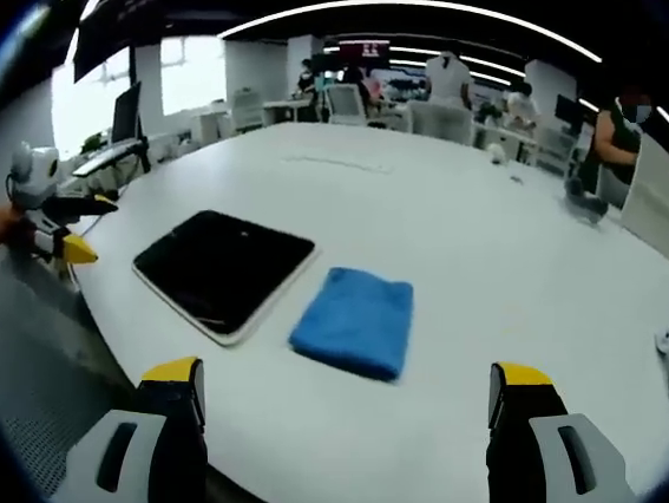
Pixel [148, 267] — depth?
26.0 cm.
What's the depth to pixel [426, 256]?
28.8 cm.
What's the length of the vector from pixel [268, 352] to pixel [148, 267]?
21.3 cm.
How far does pixel [485, 364] lie from the point of view of this shot?
17.0 cm.
the depth at pixel [542, 294]?
22.9 cm.
Would you say pixel [143, 281] sits under 50 cm away from the camera?
Yes.
Check which of pixel [268, 352] and pixel [352, 52] is farther from the camera.
Pixel [352, 52].
